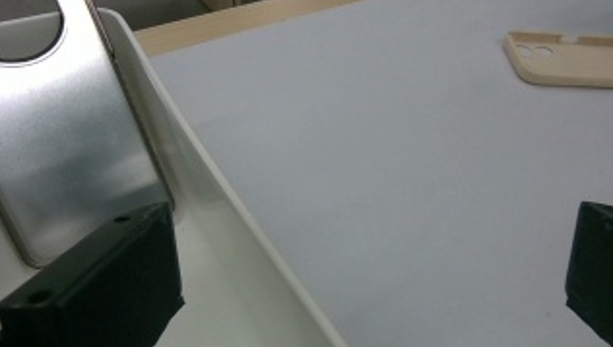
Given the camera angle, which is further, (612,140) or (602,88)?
(602,88)

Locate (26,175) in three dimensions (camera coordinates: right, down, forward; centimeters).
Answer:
(-14.3, 0.1, 22.6)

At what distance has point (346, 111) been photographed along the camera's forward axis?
13.05 inches

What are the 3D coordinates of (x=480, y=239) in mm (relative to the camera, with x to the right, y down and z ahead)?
(104, 39, 243)

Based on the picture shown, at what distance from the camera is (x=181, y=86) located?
1.164 ft

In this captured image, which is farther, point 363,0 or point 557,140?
point 363,0

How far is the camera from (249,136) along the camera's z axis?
0.309m

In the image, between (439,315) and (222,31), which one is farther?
(222,31)

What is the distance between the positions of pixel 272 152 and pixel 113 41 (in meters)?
0.115

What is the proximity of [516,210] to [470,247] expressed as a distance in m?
0.048

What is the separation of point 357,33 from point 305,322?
0.354 meters

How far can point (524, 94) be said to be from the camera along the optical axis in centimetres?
35.1

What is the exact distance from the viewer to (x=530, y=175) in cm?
28.2

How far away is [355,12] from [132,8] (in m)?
1.771

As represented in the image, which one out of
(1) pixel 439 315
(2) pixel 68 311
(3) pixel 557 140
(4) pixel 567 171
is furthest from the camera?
(3) pixel 557 140

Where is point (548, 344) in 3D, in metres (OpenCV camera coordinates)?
(0.121, 0.085, 0.198)

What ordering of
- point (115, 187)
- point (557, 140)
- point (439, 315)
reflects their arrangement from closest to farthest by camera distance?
point (439, 315) < point (115, 187) < point (557, 140)

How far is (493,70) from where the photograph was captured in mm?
377

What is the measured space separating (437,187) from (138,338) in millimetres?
229

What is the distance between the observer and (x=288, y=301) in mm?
134

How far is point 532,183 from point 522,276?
7.9 centimetres

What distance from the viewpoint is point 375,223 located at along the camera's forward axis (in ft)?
0.827

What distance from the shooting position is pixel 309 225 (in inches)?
9.89
